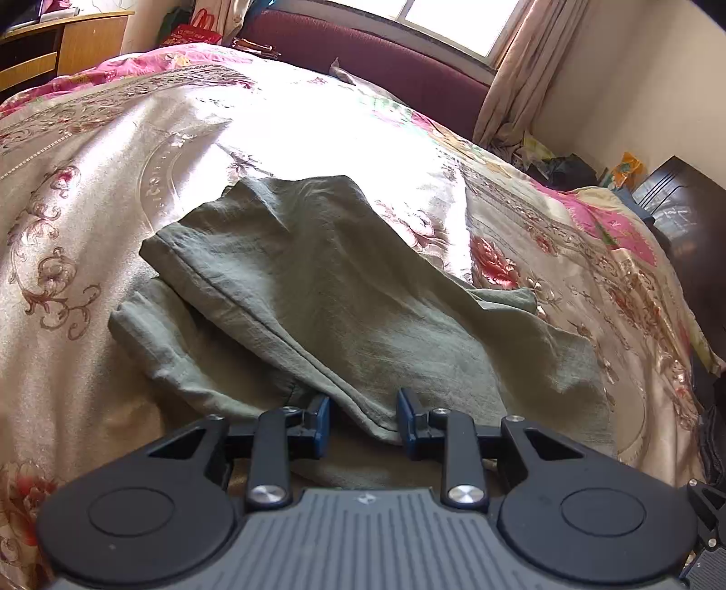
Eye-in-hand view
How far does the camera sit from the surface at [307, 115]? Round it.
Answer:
55 centimeters
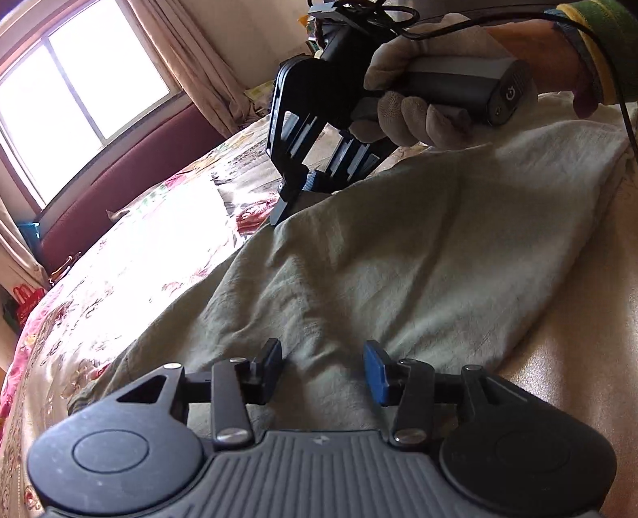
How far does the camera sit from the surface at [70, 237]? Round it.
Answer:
161 centimeters
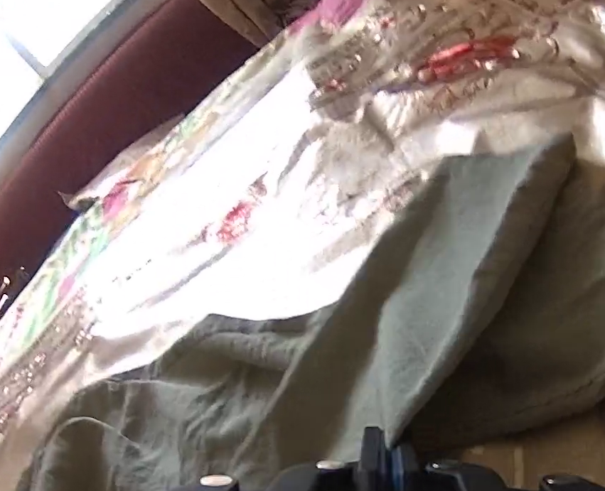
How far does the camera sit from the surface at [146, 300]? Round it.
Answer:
56 centimeters
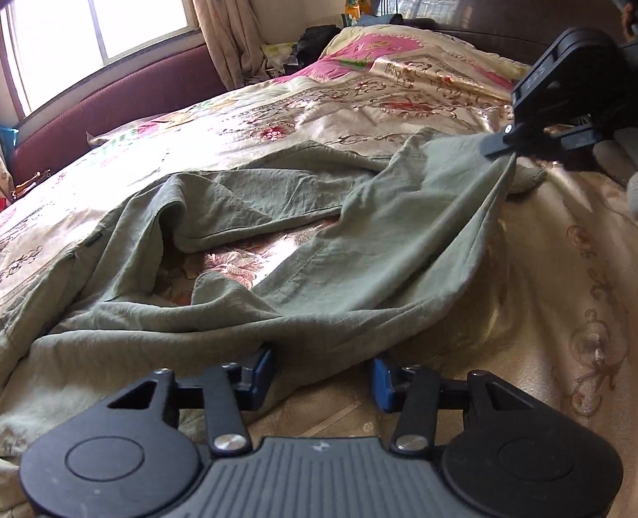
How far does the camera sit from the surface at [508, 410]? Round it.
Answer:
7 centimeters
